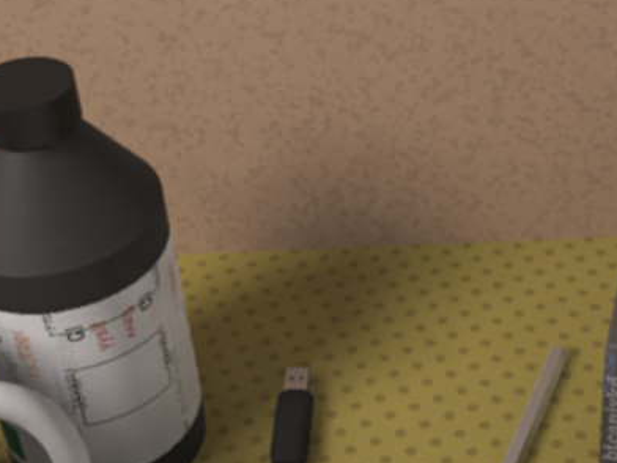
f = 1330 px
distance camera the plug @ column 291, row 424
The scene depth at the plug @ column 291, row 424 is 458 mm.
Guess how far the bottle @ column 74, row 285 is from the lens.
The bottle @ column 74, row 285 sits 392 mm from the camera.
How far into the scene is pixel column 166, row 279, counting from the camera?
Measured from the camera, pixel column 166, row 279 is 419 mm away.
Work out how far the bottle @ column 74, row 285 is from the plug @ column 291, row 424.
Measured point to point, the bottle @ column 74, row 285 and the plug @ column 291, row 424 are 104 mm apart.
